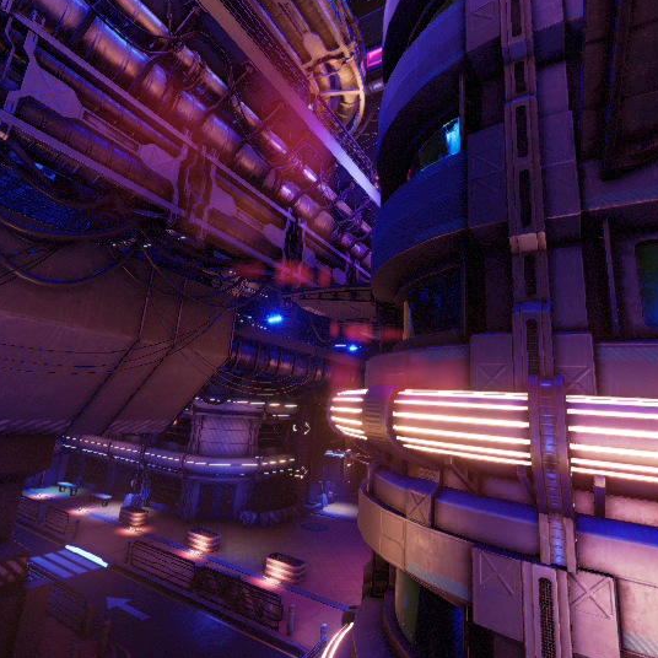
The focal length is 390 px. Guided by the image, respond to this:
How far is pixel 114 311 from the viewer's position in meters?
12.8

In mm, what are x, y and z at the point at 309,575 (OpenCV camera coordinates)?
(-1061, 13562, 22624)

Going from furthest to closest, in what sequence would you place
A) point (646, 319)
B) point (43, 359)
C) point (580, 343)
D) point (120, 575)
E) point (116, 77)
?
point (120, 575)
point (43, 359)
point (116, 77)
point (646, 319)
point (580, 343)

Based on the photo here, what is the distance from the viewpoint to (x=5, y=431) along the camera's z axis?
13004 millimetres

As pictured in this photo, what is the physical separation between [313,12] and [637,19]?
15.6 meters

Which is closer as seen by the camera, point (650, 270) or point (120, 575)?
point (650, 270)

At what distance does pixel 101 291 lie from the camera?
488 inches

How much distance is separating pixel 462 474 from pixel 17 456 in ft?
49.0

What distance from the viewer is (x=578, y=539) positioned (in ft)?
14.1

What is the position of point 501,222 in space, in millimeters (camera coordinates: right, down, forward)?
(2281, -1417, 5118)

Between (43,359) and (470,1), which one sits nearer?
(470,1)

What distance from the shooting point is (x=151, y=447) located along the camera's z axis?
33489mm

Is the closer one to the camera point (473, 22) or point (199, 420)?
point (473, 22)

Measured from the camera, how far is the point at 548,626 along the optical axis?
4.11 metres

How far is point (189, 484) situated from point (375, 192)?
2585 centimetres

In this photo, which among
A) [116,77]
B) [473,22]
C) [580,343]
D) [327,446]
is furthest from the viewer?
[327,446]

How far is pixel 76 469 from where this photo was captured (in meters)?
39.7

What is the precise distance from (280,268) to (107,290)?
19.0 feet

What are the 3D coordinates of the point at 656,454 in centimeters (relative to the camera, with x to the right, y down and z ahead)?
(283, 108, 346)

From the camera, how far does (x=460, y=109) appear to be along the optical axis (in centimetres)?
617

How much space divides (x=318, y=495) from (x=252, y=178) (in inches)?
1251

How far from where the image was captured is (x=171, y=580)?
20775 millimetres

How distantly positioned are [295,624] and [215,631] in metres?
3.30
